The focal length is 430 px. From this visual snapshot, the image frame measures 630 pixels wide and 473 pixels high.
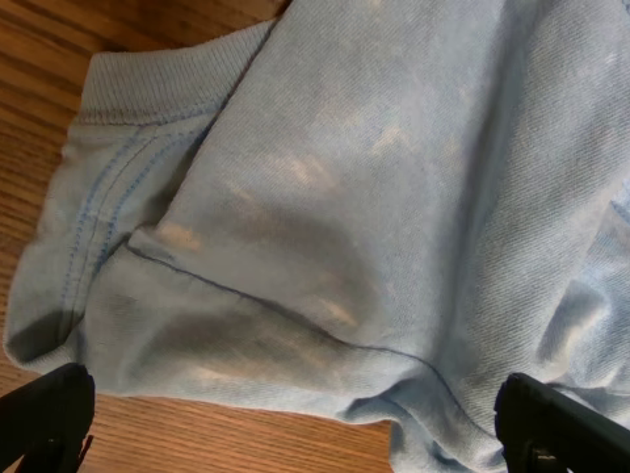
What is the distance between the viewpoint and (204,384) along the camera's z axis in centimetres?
14.4

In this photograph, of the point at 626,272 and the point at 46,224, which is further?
the point at 626,272

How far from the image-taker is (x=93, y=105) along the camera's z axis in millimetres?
107

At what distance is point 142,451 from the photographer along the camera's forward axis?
16.9 centimetres

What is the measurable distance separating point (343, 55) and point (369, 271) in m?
0.067

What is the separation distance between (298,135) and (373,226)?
0.041 metres

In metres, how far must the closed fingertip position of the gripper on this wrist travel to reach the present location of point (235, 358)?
0.047

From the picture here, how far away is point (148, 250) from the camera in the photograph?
0.416ft

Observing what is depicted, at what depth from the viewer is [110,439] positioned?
0.539 feet

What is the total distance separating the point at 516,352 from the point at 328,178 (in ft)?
0.242

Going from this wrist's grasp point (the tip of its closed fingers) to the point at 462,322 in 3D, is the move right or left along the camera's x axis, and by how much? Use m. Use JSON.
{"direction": "right", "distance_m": 0.052}

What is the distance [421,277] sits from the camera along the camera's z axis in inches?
5.90

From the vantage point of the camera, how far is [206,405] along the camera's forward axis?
0.541 feet

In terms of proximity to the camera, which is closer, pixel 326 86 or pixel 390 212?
pixel 326 86

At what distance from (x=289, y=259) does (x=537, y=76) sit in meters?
0.082

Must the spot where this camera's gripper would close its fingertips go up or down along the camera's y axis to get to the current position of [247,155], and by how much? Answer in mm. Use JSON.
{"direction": "up", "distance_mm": 56}

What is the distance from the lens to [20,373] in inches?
5.75

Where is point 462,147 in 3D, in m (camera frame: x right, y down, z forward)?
(0.046, -0.027, 0.134)

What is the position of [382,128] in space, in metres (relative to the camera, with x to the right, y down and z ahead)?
(0.020, -0.032, 0.126)

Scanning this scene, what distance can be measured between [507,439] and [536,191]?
0.063 metres

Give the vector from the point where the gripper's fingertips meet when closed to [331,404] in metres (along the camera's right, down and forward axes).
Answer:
(0.011, 0.031, 0.070)

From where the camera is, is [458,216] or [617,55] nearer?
[617,55]

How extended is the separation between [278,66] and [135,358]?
4.07 inches

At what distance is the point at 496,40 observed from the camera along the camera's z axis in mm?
124

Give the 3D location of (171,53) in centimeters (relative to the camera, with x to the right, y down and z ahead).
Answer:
(-3.8, -4.8, 11.0)
